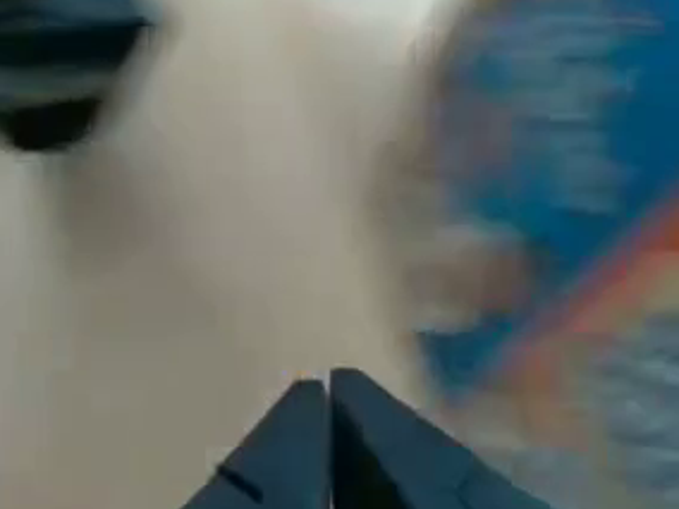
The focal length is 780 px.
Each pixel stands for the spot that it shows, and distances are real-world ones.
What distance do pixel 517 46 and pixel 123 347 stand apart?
11.4cm

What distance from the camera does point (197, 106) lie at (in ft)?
0.80

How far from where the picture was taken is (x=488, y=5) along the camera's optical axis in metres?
0.18

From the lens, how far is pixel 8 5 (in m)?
0.16

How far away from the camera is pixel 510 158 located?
0.566 feet

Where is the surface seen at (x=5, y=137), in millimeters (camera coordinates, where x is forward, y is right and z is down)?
(201, -90, -32)

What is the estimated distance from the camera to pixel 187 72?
0.25 m

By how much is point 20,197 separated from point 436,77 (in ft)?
0.38

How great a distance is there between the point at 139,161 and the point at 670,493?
0.16 m

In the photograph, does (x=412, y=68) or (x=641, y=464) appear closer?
(x=641, y=464)

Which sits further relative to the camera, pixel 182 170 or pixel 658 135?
pixel 182 170

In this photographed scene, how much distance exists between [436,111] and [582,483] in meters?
0.10

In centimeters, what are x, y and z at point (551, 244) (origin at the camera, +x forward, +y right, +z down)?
(15.6, 4.0, -0.2)

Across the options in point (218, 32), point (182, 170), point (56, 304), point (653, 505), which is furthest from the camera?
point (218, 32)

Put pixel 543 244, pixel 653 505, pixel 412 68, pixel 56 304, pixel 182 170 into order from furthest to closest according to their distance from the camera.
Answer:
pixel 412 68 > pixel 182 170 > pixel 56 304 > pixel 543 244 > pixel 653 505

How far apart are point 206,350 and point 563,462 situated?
9.0 cm

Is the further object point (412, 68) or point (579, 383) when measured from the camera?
point (412, 68)

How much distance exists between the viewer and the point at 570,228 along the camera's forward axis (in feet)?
0.49

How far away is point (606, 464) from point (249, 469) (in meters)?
0.08

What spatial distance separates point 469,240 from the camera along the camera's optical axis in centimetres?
18.7

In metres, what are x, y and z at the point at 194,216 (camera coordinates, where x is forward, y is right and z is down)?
(0.217, -0.041, -0.011)

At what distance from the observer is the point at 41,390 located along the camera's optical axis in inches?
6.80

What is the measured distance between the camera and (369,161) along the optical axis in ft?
0.84
